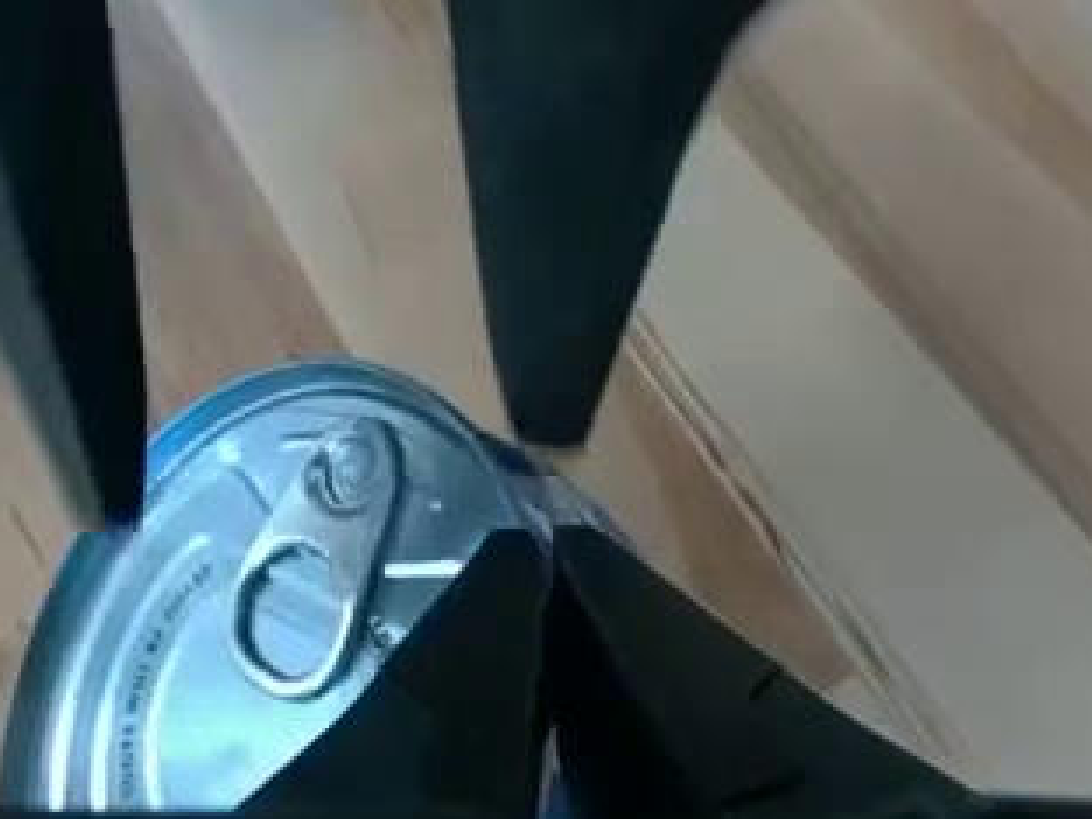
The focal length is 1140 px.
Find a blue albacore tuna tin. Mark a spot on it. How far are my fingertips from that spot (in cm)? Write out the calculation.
Where the fingertips would meet: pixel (553, 587), depth ≈ 11.0 cm
Blue albacore tuna tin: pixel (211, 642), depth ≈ 13.4 cm
Forward = object depth - fingertip depth = 13.4 - 11.0 = 2.4 cm
Right of the fingertips ≈ -3.8 cm
Down from the fingertips ≈ 1.1 cm
Straight-line distance = √(forward² + right² + down²) = √(2.4² + (-3.8)² + 1.1²) = 4.6 cm
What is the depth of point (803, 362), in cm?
19.9
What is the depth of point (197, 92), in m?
0.25
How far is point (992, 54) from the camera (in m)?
0.23
